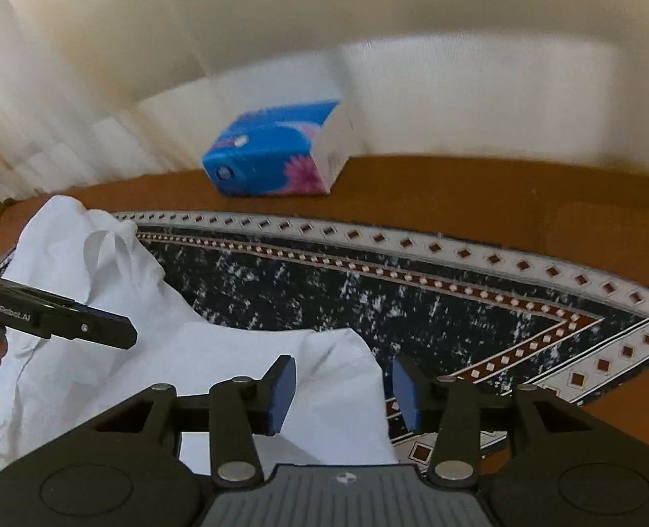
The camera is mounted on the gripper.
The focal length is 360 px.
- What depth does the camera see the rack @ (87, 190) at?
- I can't tell, because I don't see any rack.
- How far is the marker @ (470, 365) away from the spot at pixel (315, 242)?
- This photo doesn't show any marker.
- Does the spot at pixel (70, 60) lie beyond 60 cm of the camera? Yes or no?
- no
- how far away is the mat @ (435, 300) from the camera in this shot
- That's 24.0 cm.
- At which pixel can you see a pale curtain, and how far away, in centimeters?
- (286, 28), 29.8 cm
